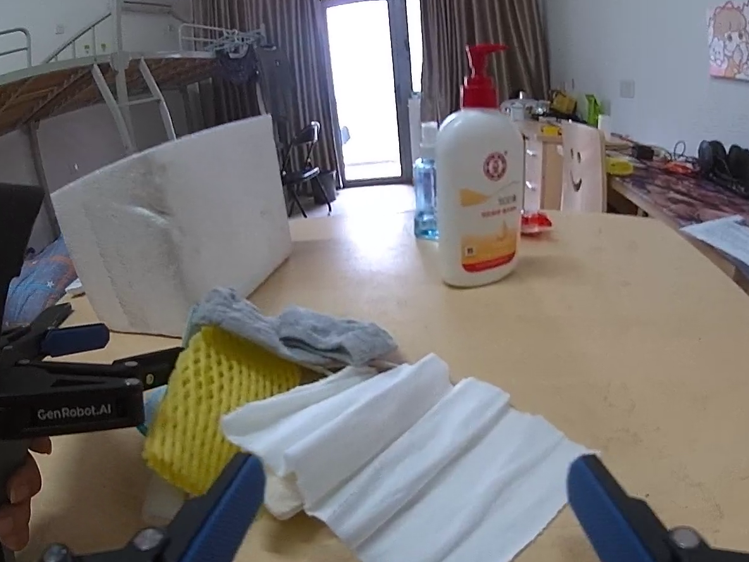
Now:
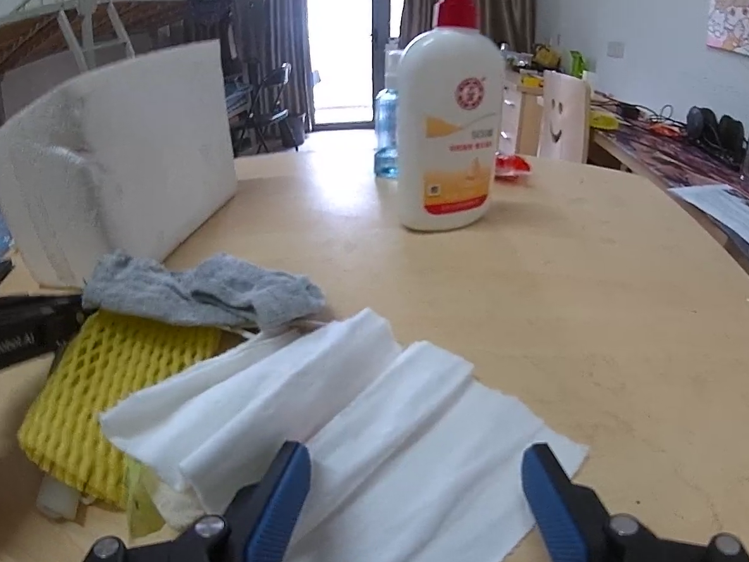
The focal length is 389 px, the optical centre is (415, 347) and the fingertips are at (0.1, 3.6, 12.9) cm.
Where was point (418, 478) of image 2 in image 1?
[468, 478]
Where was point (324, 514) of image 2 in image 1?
[397, 506]
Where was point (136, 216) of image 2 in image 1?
[211, 272]
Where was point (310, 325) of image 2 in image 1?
[385, 365]
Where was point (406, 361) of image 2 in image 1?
[457, 392]
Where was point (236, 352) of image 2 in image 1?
[326, 382]
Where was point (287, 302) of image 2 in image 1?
[372, 343]
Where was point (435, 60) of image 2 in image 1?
[465, 139]
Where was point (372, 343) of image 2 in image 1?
[434, 379]
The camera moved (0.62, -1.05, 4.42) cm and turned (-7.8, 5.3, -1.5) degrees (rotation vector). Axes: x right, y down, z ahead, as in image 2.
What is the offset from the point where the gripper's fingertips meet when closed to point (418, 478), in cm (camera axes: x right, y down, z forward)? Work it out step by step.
In image 1: (468, 478)
Lens distortion: small
Without the rotation = (468, 478) rotated by (7.8, -5.3, 1.5) degrees = (428, 421)
Disparity in y = 421 - 478 = -57 px
Pixels from centre = 421 - 347 = 74 px
Depth = (focal length * move down - pixels from centre * move ahead) / disparity = (389 * (-1.05) - 74 * 4.42) / (-57) = (-408.45 - 327.08) / (-57) = -735.53 / (-57) = 12.9 cm
Right of the camera ~ 0.1 cm
Down from the camera ~ 4.5 cm
From the fingertips = (right, down, depth) - fingertips = (0.1, 4.5, 12.9) - (0.1, 3.6, 12.9) = (0.0, 0.9, 0.0) cm
Would closing now pinch that exact spot? yes
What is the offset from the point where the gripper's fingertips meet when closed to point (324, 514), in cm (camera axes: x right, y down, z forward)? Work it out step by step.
In image 1: (397, 506)
Lens distortion: significant, but it mostly cancels in the depth
Without the rotation = (397, 506) rotated by (7.8, -5.3, 1.5) degrees = (359, 447)
Disparity in y = 447 - 514 = -67 px
Pixels from centre = 447 - 347 = 100 px
Depth = (focal length * move down - pixels from centre * move ahead) / disparity = (389 * (-1.05) - 100 * 4.42) / (-67) = (-408.45 - 442) / (-67) = -850.45 / (-67) = 12.7 cm
Right of the camera ~ -3.2 cm
Down from the camera ~ 5.9 cm
From the fingertips = (right, down, depth) - fingertips = (-3.2, 5.9, 12.7) - (0.1, 3.6, 12.9) = (-3.3, 2.3, -0.2) cm
Would closing now pinch that exact spot? no
